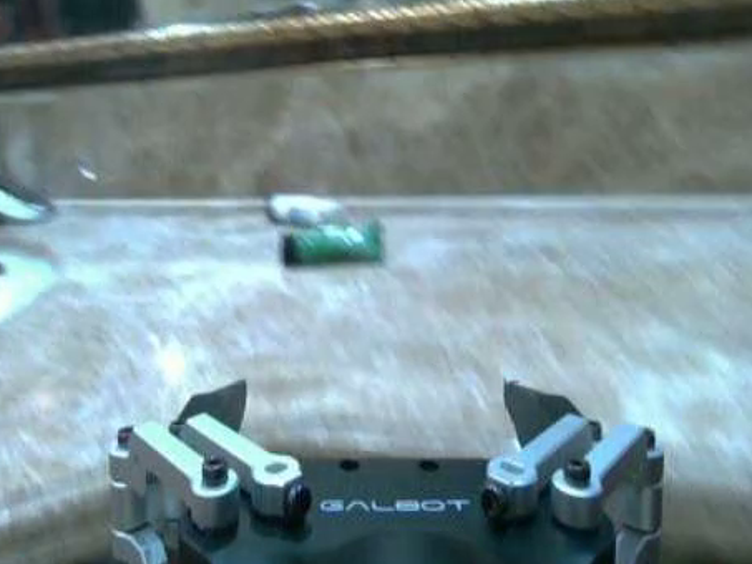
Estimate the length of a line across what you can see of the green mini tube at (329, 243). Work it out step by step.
Physical size ≈ 9.9 cm
Edge pixels: (282, 246), (381, 241)
Apparent size = √((381 − 282)² + (246 − 241)²) = 99 px
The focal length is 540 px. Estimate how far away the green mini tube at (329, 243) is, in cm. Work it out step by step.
Distance = focal length × physical size ÷ apparent size = 540 × 9.9 ÷ 99 = 54.0 cm
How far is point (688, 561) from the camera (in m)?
0.291
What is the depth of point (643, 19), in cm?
56.9
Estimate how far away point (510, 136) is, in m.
0.633
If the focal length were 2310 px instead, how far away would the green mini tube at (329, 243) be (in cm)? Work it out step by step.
Distance = focal length × physical size ÷ apparent size = 2310 × 9.9 ÷ 99 = 231.0 cm
